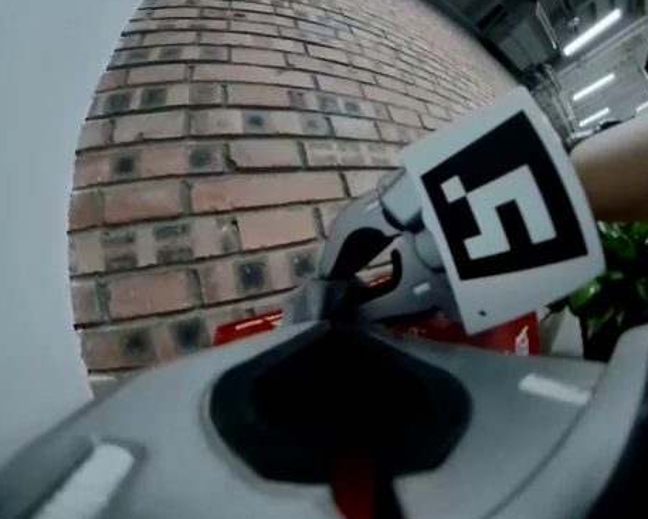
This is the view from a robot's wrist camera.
Measured from the camera, is the point at column 261, row 68 farther than the point at column 482, row 82? Answer in JSON. -> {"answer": false}
How much larger is the depth of the point at column 183, row 162 than that of the point at column 433, row 169 (centimeters)? Answer in JSON. -> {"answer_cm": 16.5}
What is the depth value of the point at column 468, row 248 (centimeters)? Answer in JSON. -> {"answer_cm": 7.6}
Is the point at column 237, row 332 farther from the camera than the point at column 221, row 165? Answer in JSON. -> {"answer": false}
